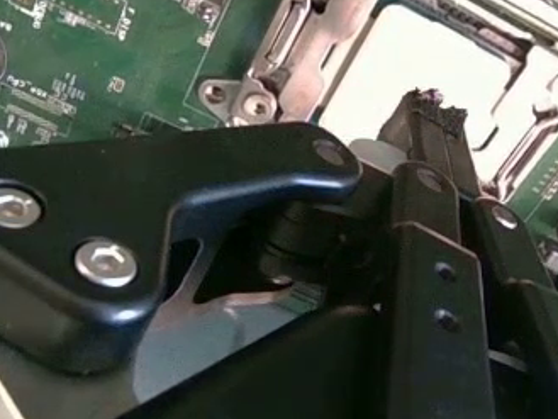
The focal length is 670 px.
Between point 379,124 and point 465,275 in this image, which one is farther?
point 379,124

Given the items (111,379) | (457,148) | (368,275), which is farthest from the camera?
(457,148)

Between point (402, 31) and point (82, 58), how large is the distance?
0.089 meters

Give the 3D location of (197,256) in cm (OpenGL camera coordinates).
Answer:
(-1.2, -0.7, -10.3)

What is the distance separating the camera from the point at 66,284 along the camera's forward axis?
7.3 centimetres

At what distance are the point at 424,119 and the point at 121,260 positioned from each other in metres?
0.096

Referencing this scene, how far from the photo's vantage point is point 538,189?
0.633 ft

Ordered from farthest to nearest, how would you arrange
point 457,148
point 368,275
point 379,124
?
point 379,124
point 457,148
point 368,275

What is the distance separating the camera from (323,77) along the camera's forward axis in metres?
0.176

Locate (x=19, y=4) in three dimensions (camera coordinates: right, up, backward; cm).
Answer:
(-6.8, 5.5, -18.6)

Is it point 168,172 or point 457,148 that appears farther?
point 457,148

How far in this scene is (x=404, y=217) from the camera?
10.8 cm

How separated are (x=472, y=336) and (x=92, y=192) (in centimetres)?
5.0

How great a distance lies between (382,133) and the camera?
168 mm

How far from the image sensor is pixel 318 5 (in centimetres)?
17.0

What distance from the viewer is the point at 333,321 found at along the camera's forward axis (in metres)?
0.087

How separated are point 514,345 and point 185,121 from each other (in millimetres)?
128

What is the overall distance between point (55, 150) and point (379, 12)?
0.333 ft

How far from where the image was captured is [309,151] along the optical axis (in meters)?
0.116

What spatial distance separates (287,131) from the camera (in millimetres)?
119

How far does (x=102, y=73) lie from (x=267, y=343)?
13.3cm

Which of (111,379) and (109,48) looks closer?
(111,379)

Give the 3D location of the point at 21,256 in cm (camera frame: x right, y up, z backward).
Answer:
(-2.6, -0.5, -7.4)
